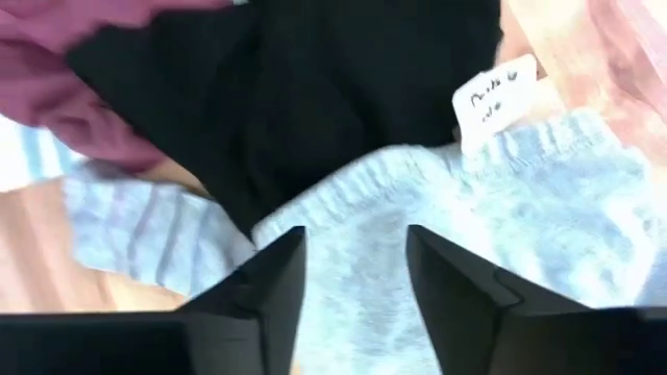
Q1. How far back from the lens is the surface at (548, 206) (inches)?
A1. 6.8 in

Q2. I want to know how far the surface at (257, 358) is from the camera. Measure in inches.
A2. 2.3 in

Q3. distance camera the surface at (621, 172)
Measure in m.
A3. 0.168 m

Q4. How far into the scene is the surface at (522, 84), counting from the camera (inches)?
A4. 7.0 in

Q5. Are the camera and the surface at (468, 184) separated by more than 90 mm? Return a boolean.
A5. True

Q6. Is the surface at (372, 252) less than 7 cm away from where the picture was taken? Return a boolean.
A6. False

